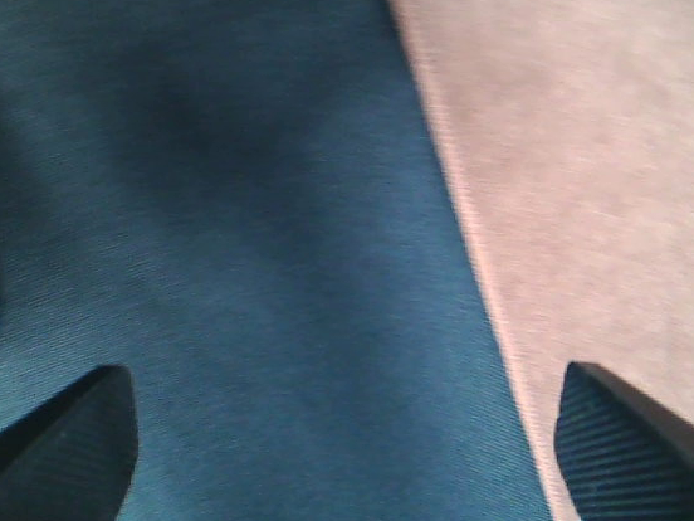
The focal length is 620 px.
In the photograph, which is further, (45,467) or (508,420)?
(508,420)

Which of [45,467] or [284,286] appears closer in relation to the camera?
[45,467]

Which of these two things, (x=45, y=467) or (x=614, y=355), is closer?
(x=45, y=467)

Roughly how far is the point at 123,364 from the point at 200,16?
13.7cm

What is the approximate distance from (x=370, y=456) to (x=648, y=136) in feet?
0.58

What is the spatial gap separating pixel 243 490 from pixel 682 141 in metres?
0.23

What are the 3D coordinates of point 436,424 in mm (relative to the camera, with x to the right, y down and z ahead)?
(40, 72, 277)

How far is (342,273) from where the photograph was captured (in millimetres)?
248

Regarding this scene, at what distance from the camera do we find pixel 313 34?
0.710 ft

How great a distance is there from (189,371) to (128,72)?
0.12m

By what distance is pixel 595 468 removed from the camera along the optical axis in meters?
0.11

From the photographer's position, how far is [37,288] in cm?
23.8

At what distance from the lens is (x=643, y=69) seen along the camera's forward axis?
0.757 feet

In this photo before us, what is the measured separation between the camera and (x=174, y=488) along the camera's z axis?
275 millimetres

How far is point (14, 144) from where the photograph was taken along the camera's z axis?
0.720 ft

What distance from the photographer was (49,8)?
206 mm

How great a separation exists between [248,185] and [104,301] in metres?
0.07

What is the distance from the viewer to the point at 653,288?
262 millimetres

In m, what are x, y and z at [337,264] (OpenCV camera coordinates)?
(-0.004, 0.002, 0.247)

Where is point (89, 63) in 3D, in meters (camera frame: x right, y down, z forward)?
(-0.088, -0.067, 0.213)

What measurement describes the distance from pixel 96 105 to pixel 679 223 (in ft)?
0.75
